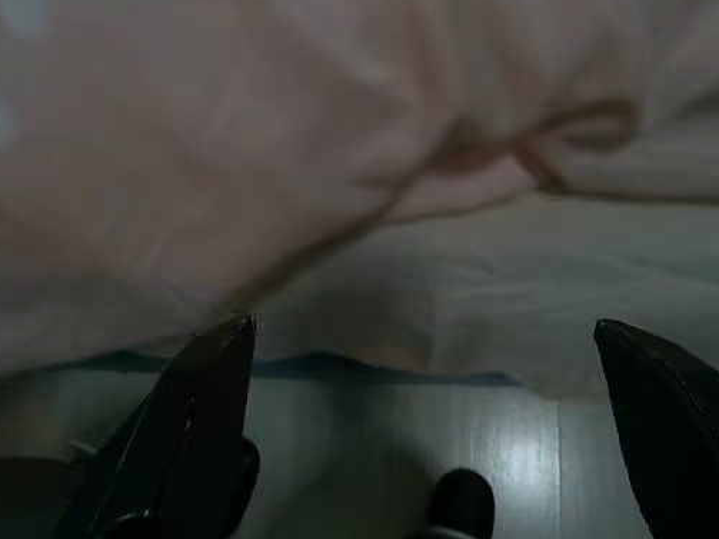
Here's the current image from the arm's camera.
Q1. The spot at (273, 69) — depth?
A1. 5.7 in

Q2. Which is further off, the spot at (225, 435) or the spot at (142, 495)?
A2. the spot at (225, 435)

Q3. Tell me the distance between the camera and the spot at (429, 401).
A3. 24.9 in

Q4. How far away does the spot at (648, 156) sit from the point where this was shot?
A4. 7.2 in

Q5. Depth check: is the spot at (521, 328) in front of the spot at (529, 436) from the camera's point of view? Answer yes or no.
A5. yes

